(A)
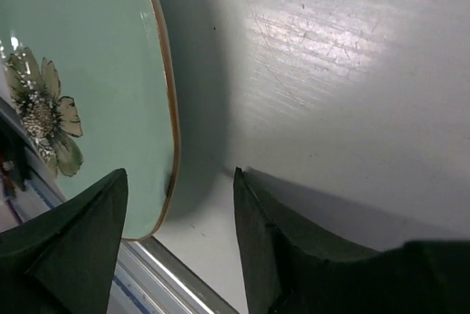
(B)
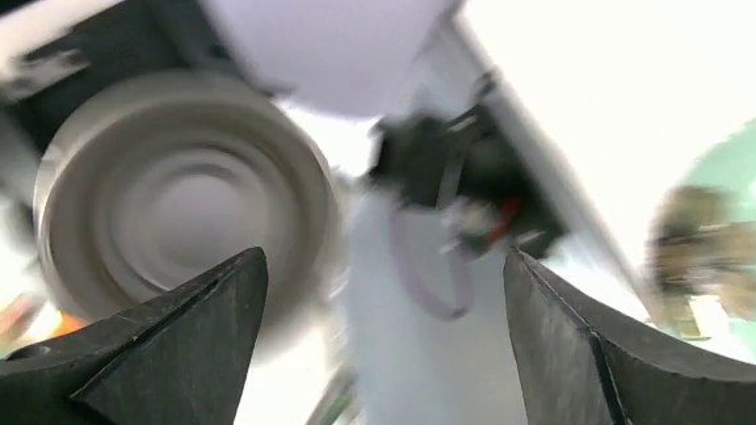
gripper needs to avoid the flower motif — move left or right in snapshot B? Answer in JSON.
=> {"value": "left"}
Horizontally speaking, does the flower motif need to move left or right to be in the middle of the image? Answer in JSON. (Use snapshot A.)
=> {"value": "right"}
